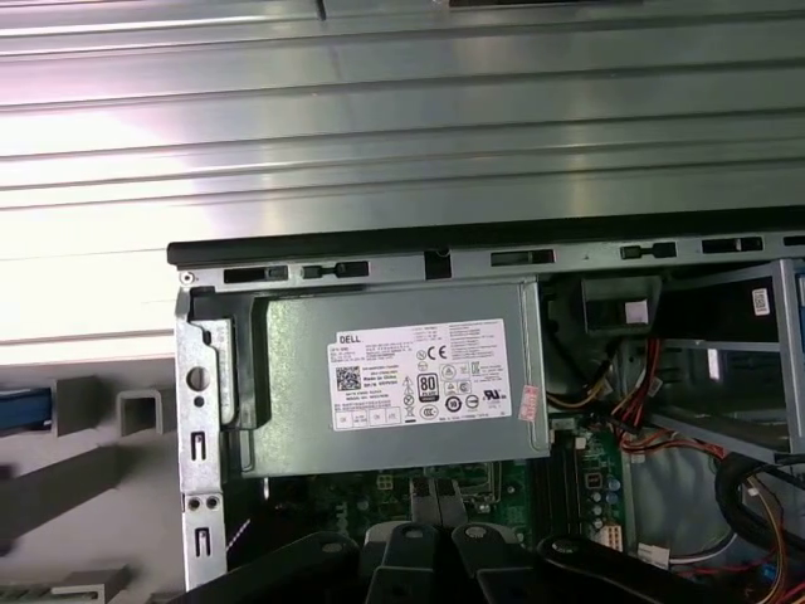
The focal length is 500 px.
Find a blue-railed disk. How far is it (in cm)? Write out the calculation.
Pixel: (24, 407)
Endpoints: (23, 390), (27, 430)
Span in the image = sqrt((27 - 23)^2 + (430 - 390)^2) = 40 px
Physical span ≈ 2.6 cm
Distance from the camera = focal length * physical span / span in the image = 500 * 2.6 / 40 = 32.5 cm
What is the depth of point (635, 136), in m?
0.387
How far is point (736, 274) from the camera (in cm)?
24.9
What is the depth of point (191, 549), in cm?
19.6
